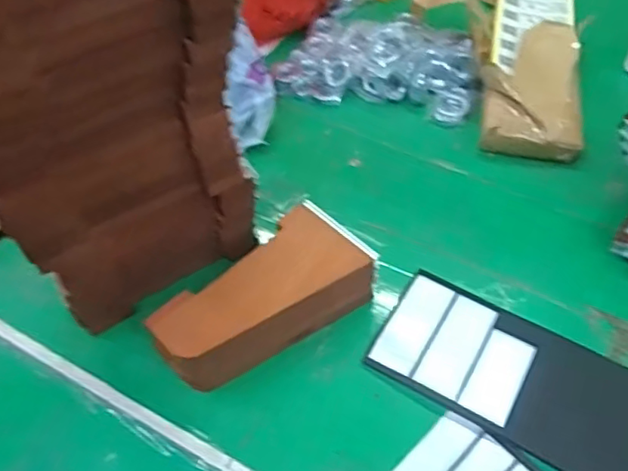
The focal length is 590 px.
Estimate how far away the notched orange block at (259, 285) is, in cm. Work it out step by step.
Edge pixels: (175, 372), (355, 238)
Actual size ≈ 17.0 cm
Apparent size = √((355 - 175)² + (372 - 238)²) = 224 px
Depth = focal length · actual size / apparent size = 590 · 17.0 / 224 = 44.8 cm
